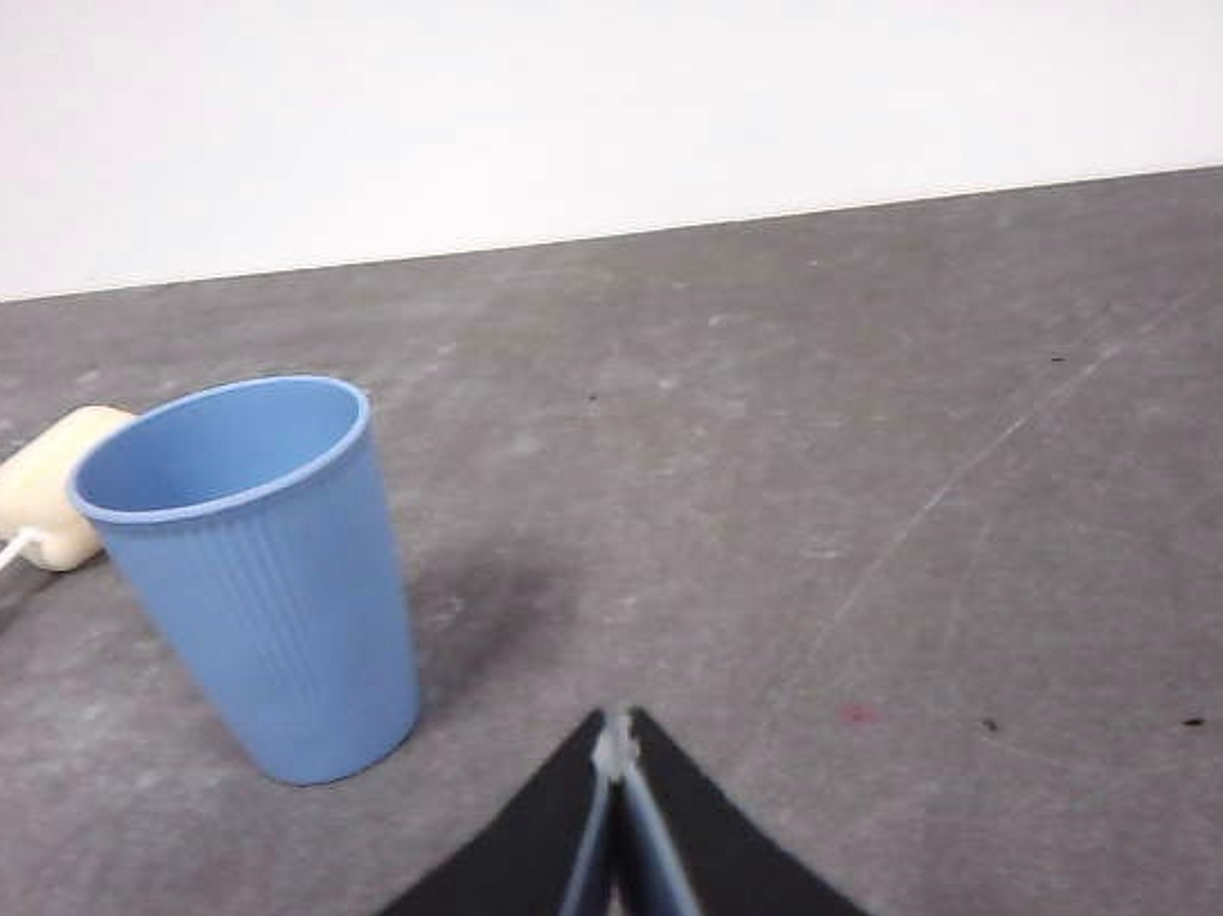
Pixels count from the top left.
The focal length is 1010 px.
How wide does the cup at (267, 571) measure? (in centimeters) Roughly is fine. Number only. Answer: 7
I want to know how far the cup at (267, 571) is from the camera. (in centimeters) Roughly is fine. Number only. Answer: 26
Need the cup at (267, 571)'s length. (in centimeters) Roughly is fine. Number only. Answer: 12
